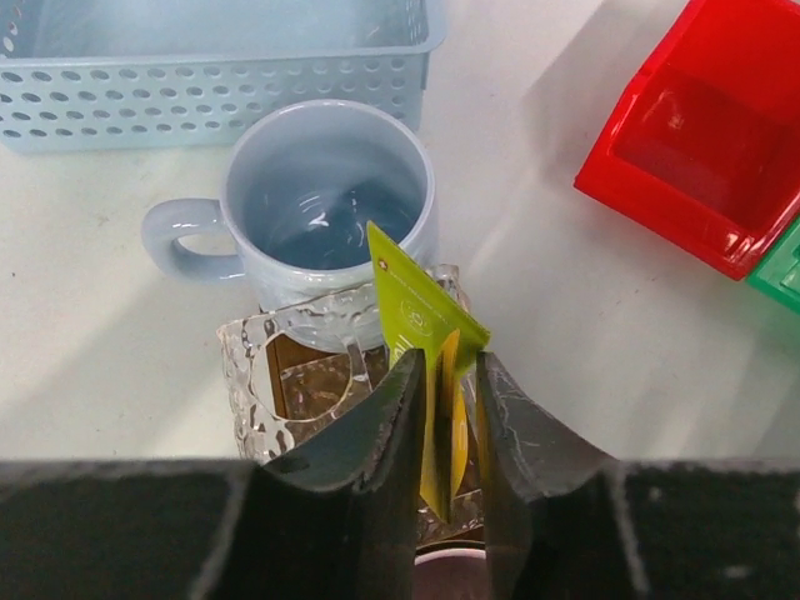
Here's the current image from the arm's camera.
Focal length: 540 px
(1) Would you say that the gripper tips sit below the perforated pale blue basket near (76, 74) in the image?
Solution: yes
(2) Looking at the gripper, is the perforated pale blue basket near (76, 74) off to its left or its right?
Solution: left
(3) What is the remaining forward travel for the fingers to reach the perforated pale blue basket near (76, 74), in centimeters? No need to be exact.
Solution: 20 centimeters
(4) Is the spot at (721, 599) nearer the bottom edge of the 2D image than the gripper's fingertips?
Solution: yes
